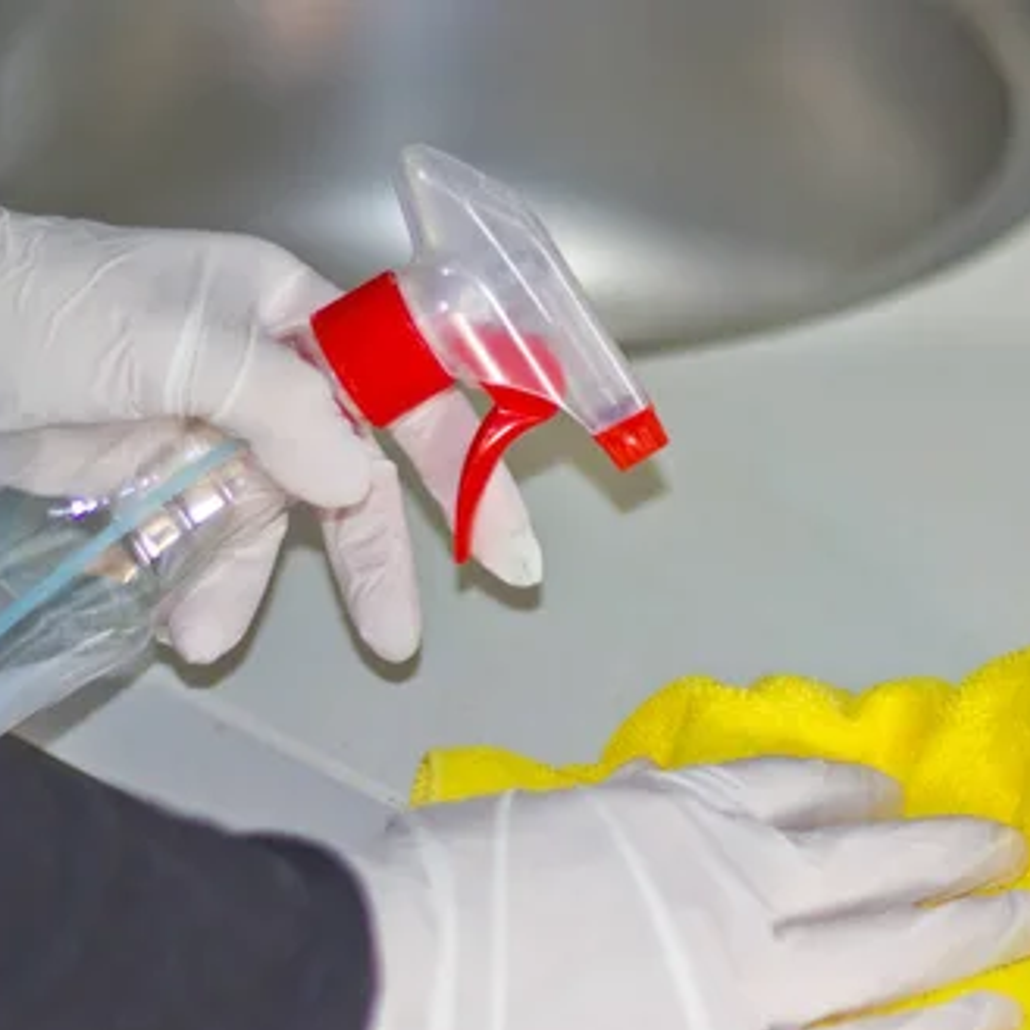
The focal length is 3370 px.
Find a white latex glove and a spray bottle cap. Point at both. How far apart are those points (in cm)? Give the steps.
White latex glove: pixel (662, 972), depth ≈ 76.9 cm
Spray bottle cap: pixel (483, 330), depth ≈ 86.4 cm
Offset in the image plane ≈ 16.3 cm
Depth offset = 86.4 - 76.9 = 9.5 cm
Distance = √(offset in the image plane² + depth offset²) = √(16.3² + 9.5²) = 18.9 cm
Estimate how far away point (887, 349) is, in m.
1.035
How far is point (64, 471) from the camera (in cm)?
91.3
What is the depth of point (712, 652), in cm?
93.8
